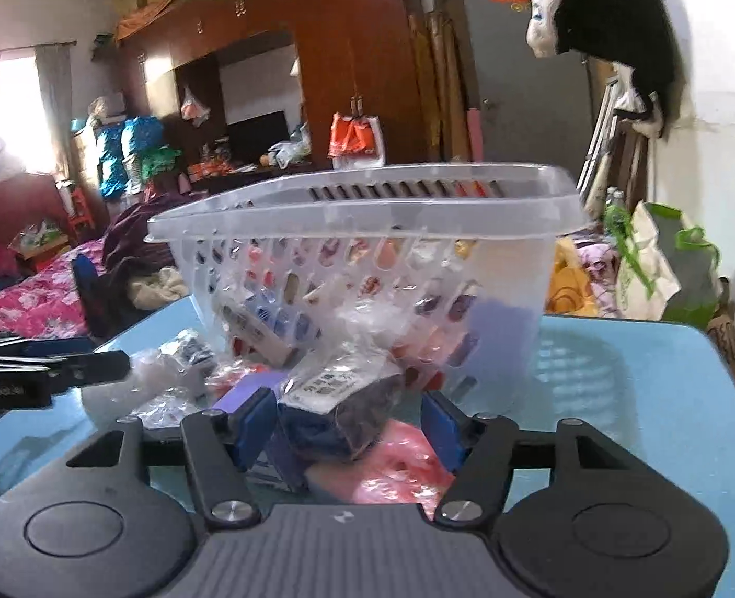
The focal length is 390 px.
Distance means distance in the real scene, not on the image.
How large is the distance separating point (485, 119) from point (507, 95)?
8.81 inches

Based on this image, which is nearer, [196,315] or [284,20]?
[196,315]

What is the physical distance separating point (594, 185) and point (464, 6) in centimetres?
153.0

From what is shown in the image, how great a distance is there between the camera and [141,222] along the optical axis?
1.19m

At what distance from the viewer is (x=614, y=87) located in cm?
120.9

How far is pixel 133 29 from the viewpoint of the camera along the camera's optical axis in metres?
2.41

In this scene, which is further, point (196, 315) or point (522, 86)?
point (522, 86)

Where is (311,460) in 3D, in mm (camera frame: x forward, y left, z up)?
(158, 24, -70)

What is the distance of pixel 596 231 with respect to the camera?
140.5 cm

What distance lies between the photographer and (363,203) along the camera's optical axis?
0.542 feet

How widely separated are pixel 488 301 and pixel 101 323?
103.4 centimetres

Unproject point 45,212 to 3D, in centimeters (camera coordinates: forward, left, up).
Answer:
(219.7, 247.2, 68.3)

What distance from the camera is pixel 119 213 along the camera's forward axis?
2.79 metres

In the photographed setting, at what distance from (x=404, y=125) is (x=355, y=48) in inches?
23.32

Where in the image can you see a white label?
[325,385]

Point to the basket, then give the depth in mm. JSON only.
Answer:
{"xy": [365, 237], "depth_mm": 171}

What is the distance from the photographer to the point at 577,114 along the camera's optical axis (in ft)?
6.68

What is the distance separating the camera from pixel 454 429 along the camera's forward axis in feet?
0.32
